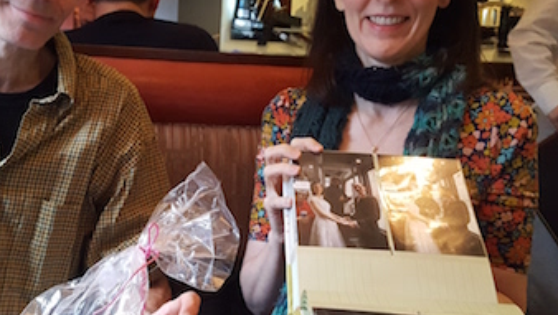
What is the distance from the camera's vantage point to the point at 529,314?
224 centimetres

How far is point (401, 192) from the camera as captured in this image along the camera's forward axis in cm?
83

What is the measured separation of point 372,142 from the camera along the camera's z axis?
1.29m

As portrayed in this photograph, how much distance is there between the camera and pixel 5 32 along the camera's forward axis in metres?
1.21

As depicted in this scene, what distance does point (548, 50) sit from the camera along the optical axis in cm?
218

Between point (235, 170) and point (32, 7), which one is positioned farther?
point (235, 170)

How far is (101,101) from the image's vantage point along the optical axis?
1.30 meters

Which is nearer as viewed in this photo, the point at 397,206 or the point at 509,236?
the point at 397,206

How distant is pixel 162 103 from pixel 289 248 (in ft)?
3.11

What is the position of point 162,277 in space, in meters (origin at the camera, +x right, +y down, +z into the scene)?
(-0.21, 0.22, 1.20)

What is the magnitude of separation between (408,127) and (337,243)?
1.81 feet

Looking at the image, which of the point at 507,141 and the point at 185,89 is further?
the point at 185,89

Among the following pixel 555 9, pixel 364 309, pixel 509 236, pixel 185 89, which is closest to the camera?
pixel 364 309

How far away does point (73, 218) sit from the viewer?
1255 millimetres

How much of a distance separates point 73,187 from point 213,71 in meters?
0.60

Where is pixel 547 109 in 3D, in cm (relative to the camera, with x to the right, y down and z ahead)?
(80, -14, 210)

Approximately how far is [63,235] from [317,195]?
0.64 metres

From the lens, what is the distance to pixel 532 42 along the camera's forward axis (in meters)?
2.17

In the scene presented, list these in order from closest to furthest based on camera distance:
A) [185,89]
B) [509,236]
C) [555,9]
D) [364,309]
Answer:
[364,309] → [509,236] → [185,89] → [555,9]

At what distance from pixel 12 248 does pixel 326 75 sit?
69cm

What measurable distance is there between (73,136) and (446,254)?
76 cm

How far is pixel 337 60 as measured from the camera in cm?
135

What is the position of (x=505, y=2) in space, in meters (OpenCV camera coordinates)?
(3.73, -2.57, 11.48)
